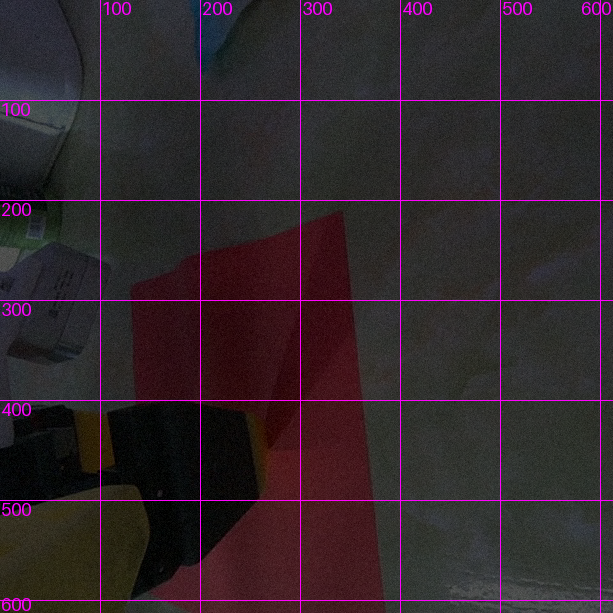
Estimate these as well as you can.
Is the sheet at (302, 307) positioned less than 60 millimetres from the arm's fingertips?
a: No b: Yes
a
